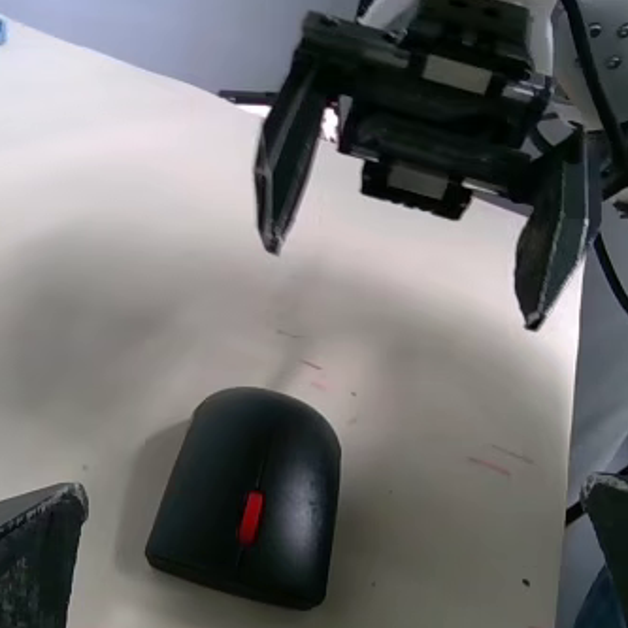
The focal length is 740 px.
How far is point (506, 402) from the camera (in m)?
0.357
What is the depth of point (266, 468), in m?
0.238
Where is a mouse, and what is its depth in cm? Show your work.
Position in the image: (247, 513)
Opposite edges: (173, 467), (335, 519)
Size in pixels = sqrt((335 - 173)^2 + (519 - 467)^2) = 170 px
True size: about 5.5 cm
Depth = focal length * true size / size in pixels = 740 * 5.5 / 170 = 23.9 cm
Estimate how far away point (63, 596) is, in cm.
9.3
